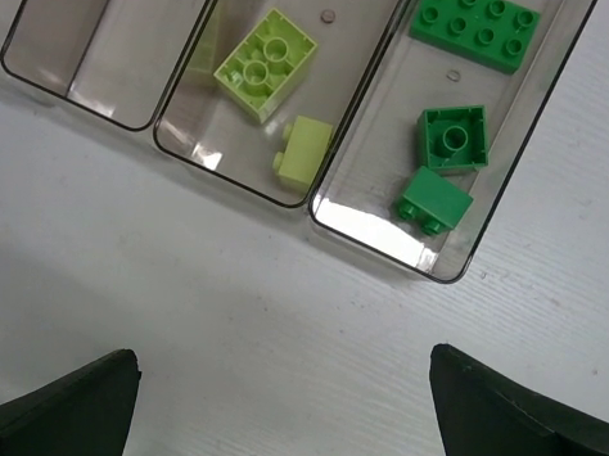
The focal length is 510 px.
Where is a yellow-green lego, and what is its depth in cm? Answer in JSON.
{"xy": [307, 135], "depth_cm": 25.5}
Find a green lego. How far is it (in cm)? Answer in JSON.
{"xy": [461, 19], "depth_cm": 26.8}
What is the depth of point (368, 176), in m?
0.29
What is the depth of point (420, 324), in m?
0.29
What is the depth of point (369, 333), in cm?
29.2
